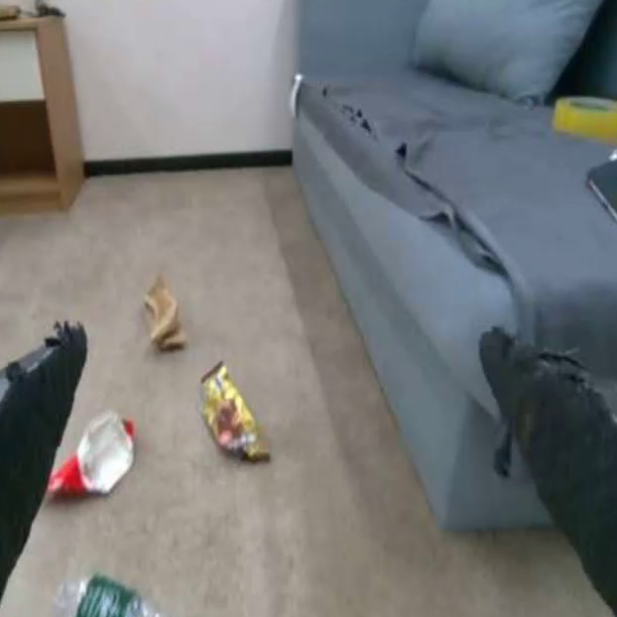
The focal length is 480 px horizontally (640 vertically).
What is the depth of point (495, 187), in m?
0.676
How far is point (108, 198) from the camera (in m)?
1.698
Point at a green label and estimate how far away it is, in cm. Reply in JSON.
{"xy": [105, 602], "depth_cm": 53.2}
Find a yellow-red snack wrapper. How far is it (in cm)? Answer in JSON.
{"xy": [227, 416], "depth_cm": 82.9}
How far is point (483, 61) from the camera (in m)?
1.218
